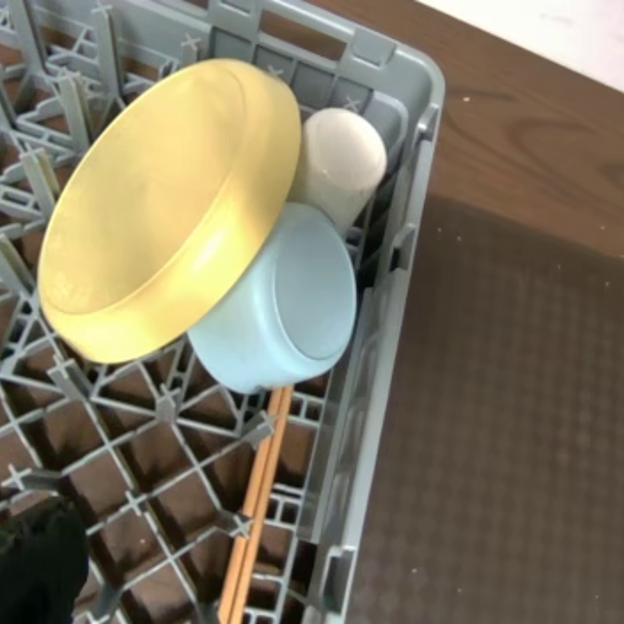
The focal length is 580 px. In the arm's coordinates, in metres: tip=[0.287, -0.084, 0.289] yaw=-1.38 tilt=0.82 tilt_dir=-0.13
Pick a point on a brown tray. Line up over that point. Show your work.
Brown tray: at (539, 424)
Spot straight below the gripper: (198, 509)
Offset right in the image ≈ 0.254 m
Offset up in the image ≈ 0.067 m
Image right, in the arm's axes = (cos(yaw), sin(yaw)) = (cos(-1.38), sin(-1.38)) = (0.190, -0.982)
Image up, in the arm's axes = (-sin(yaw), cos(yaw)) = (0.982, 0.190)
Move = offset right * image right + offset up * image up = 0.254 * (0.190, -0.982) + 0.067 * (0.982, 0.190) = (0.114, -0.237) m
Target = tip + move = (0.287, -0.084) + (0.114, -0.237) = (0.401, -0.321) m
Distance to move = sqrt(0.114^2 + (-0.237)^2) = 0.263 m
Lined up before the move (within 0.02 m)? 0.263 >= 0.02, so no
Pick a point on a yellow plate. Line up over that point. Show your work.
Yellow plate: at (174, 195)
Spot straight below the gripper: (198, 509)
Offset right in the image ≈ -0.035 m
Offset up in the image ≈ 0.143 m
Image right, in the arm's axes = (cos(yaw), sin(yaw)) = (cos(-1.38), sin(-1.38)) = (0.190, -0.982)
Image up, in the arm's axes = (-sin(yaw), cos(yaw)) = (0.982, 0.190)
Move = offset right * image right + offset up * image up = -0.035 * (0.190, -0.982) + 0.143 * (0.982, 0.190) = (0.134, 0.062) m
Target = tip + move = (0.287, -0.084) + (0.134, 0.062) = (0.421, -0.022) m
Distance to move = sqrt(0.134^2 + 0.062^2) = 0.148 m
Lined up before the move (within 0.02 m)? 0.148 >= 0.02, so no
